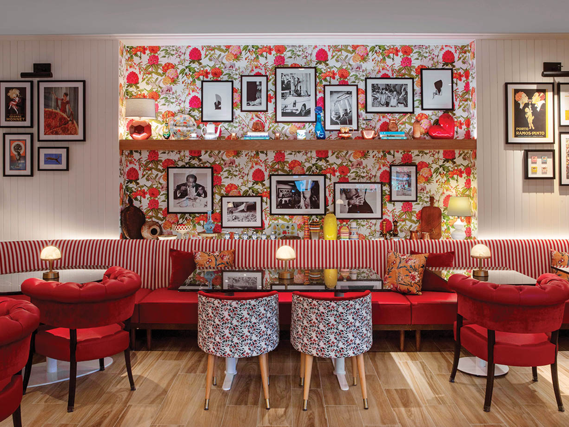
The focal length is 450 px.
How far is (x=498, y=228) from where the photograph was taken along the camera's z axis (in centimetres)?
534

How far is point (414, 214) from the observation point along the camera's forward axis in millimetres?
5673

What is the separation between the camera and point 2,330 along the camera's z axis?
2181 mm

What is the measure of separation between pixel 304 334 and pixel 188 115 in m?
3.49

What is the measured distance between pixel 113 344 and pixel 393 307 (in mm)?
2586

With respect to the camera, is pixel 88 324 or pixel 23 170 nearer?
pixel 88 324

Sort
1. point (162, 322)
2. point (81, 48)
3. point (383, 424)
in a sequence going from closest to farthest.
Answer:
point (383, 424), point (162, 322), point (81, 48)

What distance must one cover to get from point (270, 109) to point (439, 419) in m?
4.03

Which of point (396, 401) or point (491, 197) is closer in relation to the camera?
point (396, 401)

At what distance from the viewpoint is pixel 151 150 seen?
18.6 feet

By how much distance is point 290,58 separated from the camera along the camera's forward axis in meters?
5.68

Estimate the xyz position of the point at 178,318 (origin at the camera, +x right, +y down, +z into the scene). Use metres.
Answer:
(-1.07, 1.06, 4.55)

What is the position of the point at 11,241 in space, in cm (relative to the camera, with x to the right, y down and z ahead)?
(-318, 32, 530)

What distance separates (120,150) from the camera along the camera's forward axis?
5.46 m

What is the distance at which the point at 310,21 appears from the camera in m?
4.79

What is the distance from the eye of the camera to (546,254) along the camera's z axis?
512 cm

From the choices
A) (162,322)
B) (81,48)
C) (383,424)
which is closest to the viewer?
(383,424)

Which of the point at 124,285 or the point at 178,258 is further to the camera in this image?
the point at 178,258

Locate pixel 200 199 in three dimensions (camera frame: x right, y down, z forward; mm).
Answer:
(-1066, -180, 5722)

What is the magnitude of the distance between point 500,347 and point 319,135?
3198 mm

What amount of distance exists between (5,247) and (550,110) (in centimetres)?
653

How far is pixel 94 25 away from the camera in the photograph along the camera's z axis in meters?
5.01

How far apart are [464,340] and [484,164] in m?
2.59
